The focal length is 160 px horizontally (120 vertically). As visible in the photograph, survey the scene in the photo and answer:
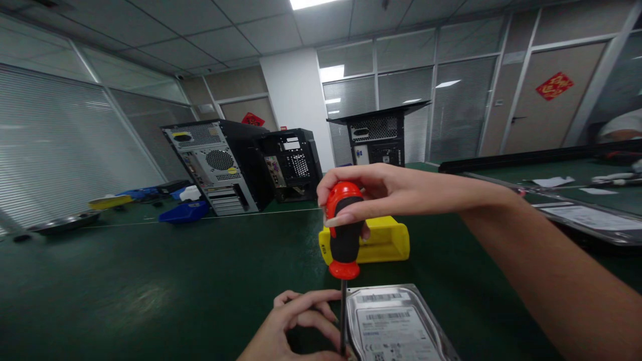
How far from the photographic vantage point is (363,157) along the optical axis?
0.542 m

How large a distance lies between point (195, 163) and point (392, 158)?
25.60 inches

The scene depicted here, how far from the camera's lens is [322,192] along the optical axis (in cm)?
13.6

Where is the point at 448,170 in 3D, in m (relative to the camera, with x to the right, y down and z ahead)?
(0.612, -0.057, 0.774)

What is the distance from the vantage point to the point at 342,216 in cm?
10.9

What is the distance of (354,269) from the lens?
13.4 cm

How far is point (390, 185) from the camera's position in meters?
0.121

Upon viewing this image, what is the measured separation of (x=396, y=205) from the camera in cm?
10.9

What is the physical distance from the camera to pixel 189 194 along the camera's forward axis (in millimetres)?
884

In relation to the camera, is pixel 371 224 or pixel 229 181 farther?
pixel 229 181

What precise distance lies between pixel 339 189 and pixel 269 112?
345.0 cm

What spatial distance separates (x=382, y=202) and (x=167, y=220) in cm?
77.4

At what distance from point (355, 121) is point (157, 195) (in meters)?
1.522

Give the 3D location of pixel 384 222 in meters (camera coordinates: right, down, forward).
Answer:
(0.111, 0.105, 0.290)

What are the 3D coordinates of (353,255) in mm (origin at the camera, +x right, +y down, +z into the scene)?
(25, 86, 134)

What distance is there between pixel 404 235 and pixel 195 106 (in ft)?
15.682

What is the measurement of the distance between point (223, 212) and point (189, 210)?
13.0cm

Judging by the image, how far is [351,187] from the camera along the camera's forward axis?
0.133m

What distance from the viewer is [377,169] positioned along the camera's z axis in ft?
0.403
